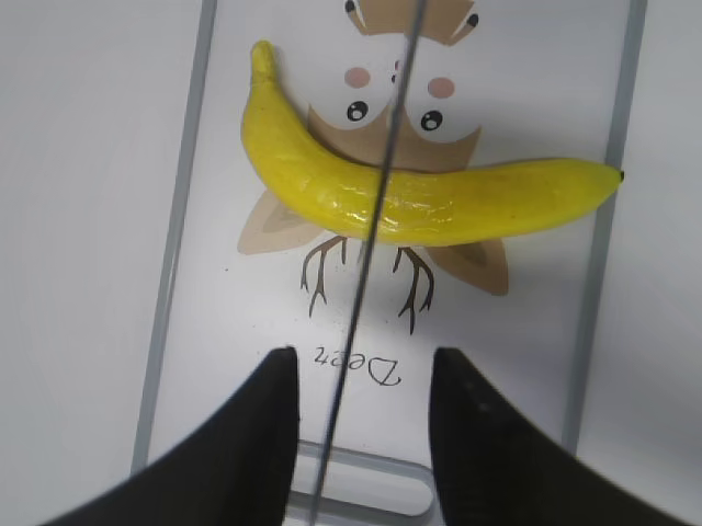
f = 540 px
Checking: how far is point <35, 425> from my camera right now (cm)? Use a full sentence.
Point <35, 425> appears at a camera distance of 30.3 centimetres.
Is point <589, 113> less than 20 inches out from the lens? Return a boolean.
True
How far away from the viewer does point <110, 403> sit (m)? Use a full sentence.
Point <110, 403> sits 0.298 metres from the camera.
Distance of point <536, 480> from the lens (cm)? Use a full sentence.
From the lens, point <536, 480> is about 7.0 centimetres away.
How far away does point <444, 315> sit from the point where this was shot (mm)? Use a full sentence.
The range from the camera to point <444, 315> is 276 millimetres.
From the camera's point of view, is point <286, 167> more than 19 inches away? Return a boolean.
False
